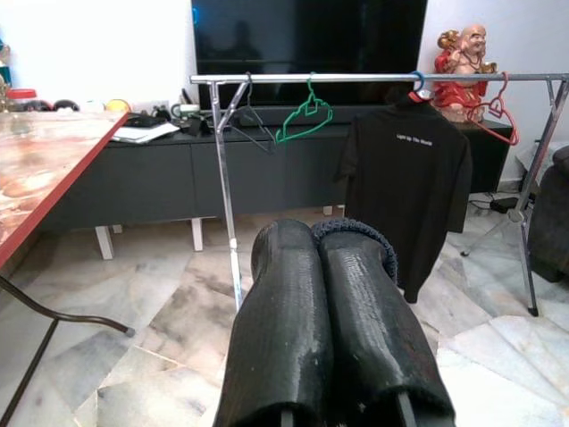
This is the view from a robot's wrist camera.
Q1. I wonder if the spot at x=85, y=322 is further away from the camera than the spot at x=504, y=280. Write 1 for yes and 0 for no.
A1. 0

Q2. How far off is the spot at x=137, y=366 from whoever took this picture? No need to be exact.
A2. The image puts the spot at x=137, y=366 at a depth of 1.1 m.

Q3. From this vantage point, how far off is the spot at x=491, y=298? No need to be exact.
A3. In camera coordinates, the spot at x=491, y=298 has a depth of 1.4 m.

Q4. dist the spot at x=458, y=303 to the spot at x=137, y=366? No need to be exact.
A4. The distance from the spot at x=458, y=303 to the spot at x=137, y=366 is 1.2 m.

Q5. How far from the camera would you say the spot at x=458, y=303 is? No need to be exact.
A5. The spot at x=458, y=303 has a depth from the camera of 1.4 m.

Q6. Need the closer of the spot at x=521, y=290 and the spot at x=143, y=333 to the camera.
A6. Depth-wise, of the spot at x=521, y=290 and the spot at x=143, y=333, the nearer is the spot at x=143, y=333.

